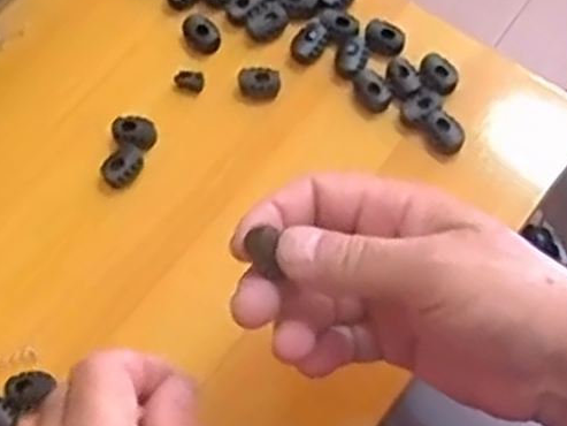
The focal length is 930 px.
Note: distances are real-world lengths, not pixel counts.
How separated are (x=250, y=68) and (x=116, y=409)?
22.8cm

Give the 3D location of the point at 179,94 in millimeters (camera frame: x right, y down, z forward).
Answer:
(-54, -62, 494)

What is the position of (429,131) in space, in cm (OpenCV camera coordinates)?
(7.4, -4.1, 46.3)

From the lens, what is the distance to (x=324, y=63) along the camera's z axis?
489 mm

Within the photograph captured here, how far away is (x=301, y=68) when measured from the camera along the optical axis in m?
0.490

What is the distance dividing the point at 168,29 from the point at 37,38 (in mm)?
71

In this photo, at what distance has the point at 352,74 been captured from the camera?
47.7 cm

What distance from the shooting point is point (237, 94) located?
491mm

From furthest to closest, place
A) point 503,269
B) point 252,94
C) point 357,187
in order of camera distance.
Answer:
point 252,94
point 357,187
point 503,269

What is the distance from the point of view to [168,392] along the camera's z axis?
349 mm

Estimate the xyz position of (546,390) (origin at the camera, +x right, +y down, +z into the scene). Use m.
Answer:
(0.095, 0.064, 0.328)

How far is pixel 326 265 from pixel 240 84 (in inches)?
7.01

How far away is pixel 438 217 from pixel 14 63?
274 millimetres

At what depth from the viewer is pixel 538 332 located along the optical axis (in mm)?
314

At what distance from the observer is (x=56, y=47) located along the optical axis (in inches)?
20.13

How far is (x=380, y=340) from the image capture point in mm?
382

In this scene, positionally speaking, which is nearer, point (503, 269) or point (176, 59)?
point (503, 269)

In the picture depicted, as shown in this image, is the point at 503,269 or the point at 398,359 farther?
the point at 398,359

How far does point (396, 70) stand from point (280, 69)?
0.061m

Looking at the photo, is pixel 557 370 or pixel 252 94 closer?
pixel 557 370

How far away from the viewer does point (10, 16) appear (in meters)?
0.516

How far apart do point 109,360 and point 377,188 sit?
118 mm

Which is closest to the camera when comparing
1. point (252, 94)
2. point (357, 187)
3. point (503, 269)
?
point (503, 269)
